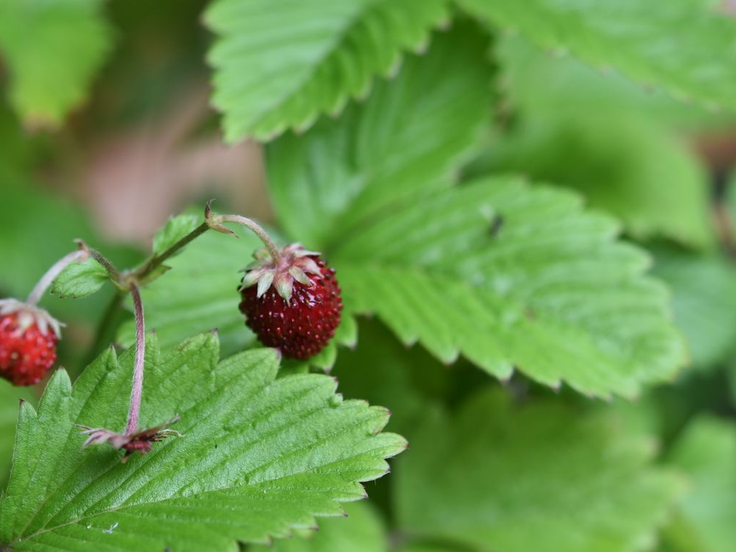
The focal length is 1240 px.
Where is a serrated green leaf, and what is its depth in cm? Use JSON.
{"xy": [514, 286], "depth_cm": 16.8}
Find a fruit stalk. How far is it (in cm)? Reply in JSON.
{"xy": [137, 362], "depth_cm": 13.4}
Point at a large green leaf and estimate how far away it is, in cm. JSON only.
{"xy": [191, 474], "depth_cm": 13.5}
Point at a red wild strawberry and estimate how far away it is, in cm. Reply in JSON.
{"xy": [292, 301], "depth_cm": 13.9}
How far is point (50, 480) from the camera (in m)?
0.136
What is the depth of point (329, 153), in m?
0.188
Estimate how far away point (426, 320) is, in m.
0.162
